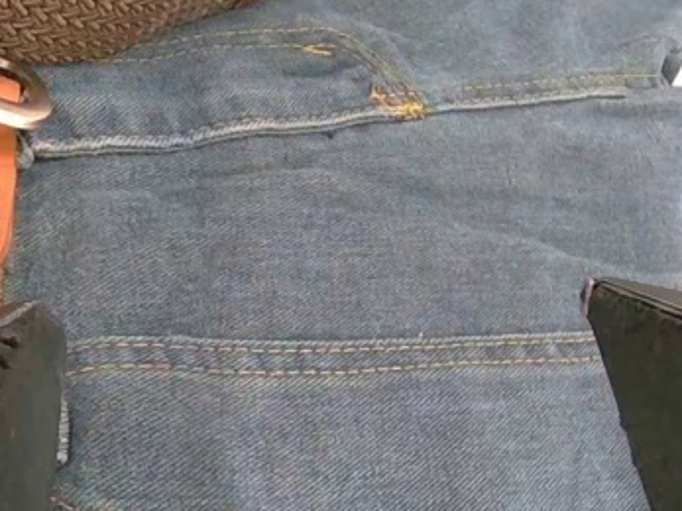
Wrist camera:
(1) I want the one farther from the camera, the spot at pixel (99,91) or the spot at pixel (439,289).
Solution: The spot at pixel (439,289)
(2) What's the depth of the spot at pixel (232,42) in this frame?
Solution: 216 mm
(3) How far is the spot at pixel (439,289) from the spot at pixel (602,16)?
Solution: 199 mm
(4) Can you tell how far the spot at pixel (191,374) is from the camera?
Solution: 164 mm
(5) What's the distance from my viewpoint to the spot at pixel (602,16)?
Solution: 354 mm
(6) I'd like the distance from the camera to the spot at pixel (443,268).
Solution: 222 mm
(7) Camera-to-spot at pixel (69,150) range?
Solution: 166 mm
